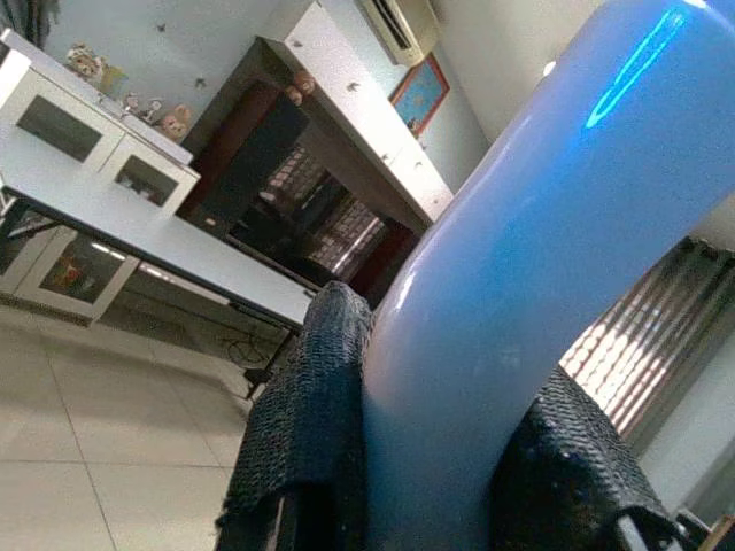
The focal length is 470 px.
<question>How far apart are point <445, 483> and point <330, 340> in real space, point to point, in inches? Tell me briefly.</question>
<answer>The 3D distance between point <445, 483> and point <330, 340> comes to 1.0 inches.</answer>
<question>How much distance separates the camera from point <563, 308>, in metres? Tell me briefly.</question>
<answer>Point <563, 308> appears at a camera distance of 0.059 metres.</answer>
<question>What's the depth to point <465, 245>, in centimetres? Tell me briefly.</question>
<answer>The camera is separated from point <465, 245> by 6.0 centimetres.</answer>
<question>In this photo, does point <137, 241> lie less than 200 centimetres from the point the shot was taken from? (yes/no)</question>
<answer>yes</answer>
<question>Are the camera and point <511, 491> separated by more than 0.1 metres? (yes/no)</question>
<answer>no</answer>
